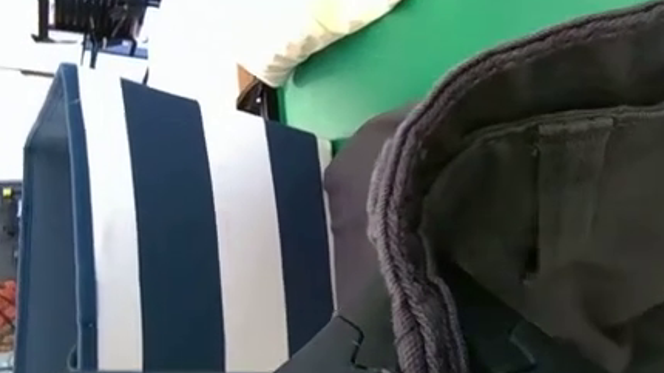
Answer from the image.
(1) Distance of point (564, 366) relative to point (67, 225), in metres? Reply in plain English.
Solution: The distance separating point (67, 225) and point (564, 366) is roughly 0.594 metres.
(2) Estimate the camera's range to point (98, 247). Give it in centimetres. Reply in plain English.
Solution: The camera is separated from point (98, 247) by 33.3 centimetres.
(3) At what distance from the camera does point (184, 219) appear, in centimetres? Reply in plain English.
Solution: From where the picture was taken, point (184, 219) is about 38.6 centimetres away.
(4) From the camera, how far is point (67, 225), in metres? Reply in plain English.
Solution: Seen from the camera, point (67, 225) lies at a depth of 0.561 metres.
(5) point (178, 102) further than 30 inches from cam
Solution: no
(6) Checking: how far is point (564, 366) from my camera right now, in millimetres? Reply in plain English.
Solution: Relative to the camera, point (564, 366) sits at a depth of 60 millimetres.
